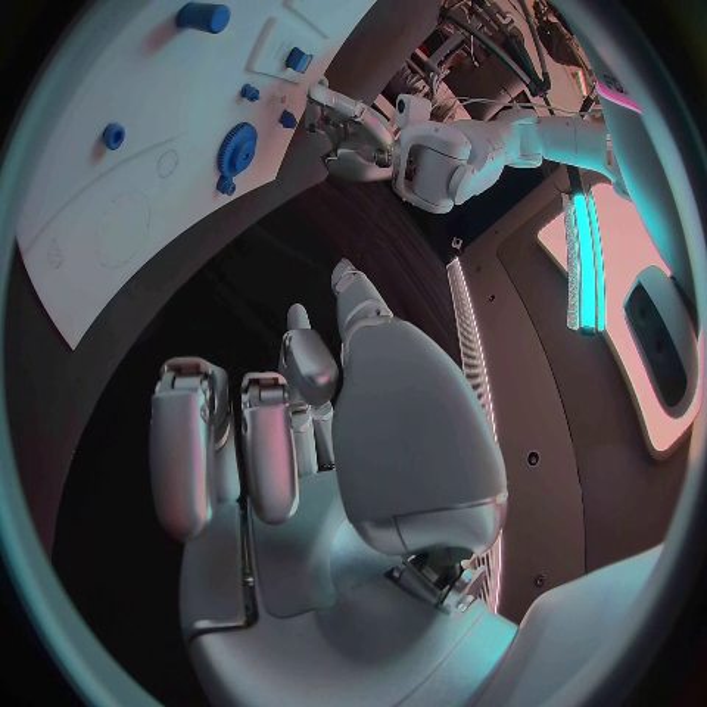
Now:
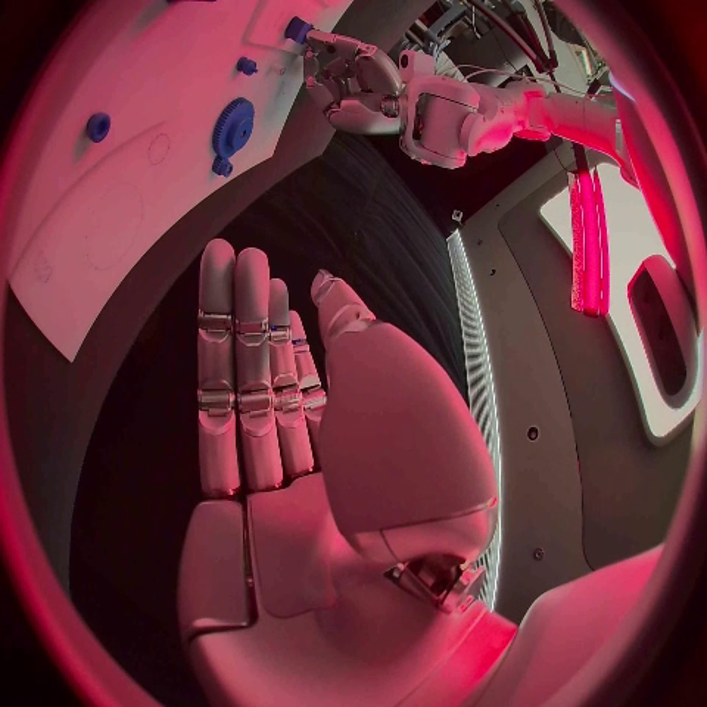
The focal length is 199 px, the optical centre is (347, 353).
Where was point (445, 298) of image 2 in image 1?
[444, 324]
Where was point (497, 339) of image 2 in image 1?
[496, 367]
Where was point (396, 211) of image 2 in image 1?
[397, 238]
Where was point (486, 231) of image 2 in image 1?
[485, 258]
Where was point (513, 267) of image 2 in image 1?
[511, 293]
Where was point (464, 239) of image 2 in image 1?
[464, 266]
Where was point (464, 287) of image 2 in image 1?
[464, 316]
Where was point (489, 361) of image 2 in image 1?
[489, 391]
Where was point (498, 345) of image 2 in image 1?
[497, 373]
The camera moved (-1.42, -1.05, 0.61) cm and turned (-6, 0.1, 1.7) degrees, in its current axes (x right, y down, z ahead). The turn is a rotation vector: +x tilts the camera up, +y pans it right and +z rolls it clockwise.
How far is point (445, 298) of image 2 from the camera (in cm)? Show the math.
Match in image 1: (444, 324)
Lens distortion: too large to triangulate
Estimated depth ≈ 163.5 cm
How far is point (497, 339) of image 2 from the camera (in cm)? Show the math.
Match in image 1: (496, 367)
Lens distortion: too large to triangulate
Estimated depth ≈ 141.3 cm
